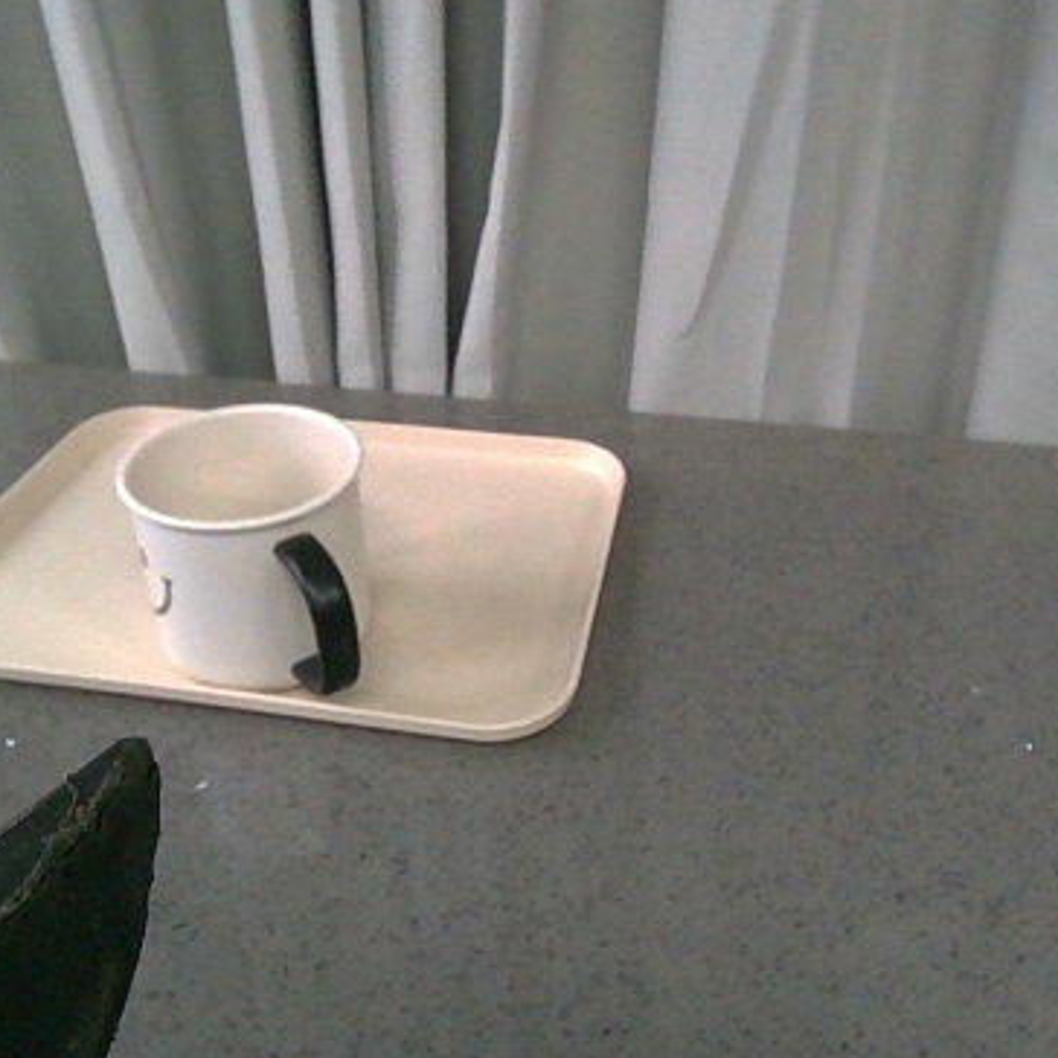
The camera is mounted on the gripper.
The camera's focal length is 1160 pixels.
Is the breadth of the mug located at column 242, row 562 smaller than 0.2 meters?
yes
